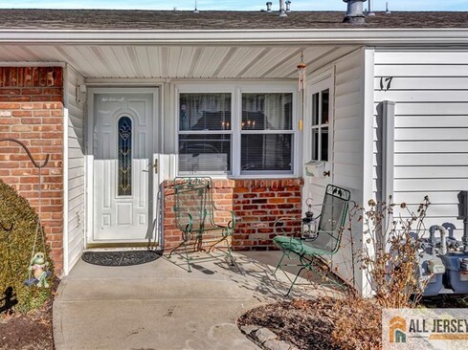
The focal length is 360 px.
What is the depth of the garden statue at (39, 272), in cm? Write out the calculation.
Endpoints: (38, 251), (38, 287)
True span: about 27.9 cm
Span in the image = 287 - 251 = 36 px
Distance = focal length * true span / span in the image = 360 * 27.9 / 36 = 279.0 cm
